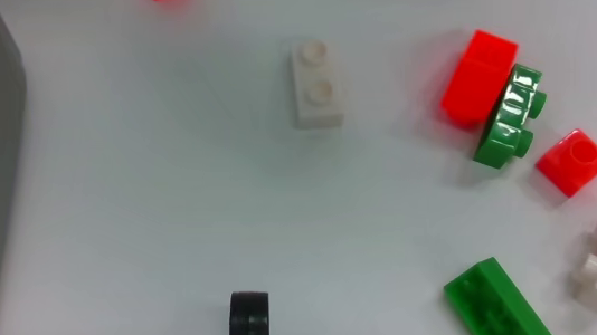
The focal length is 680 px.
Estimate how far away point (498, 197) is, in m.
0.225
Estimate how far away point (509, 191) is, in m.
0.225
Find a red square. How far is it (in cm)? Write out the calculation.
Location: (568, 164)
Edges: (555, 145), (589, 179)
Size in the image = √((589 − 555)² + (179 − 145)²) = 48 px
True size ≈ 1.5 cm
Depth = focal length × true size / size in the image = 680 × 1.5 / 48 = 21.2 cm
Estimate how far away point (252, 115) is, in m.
0.241
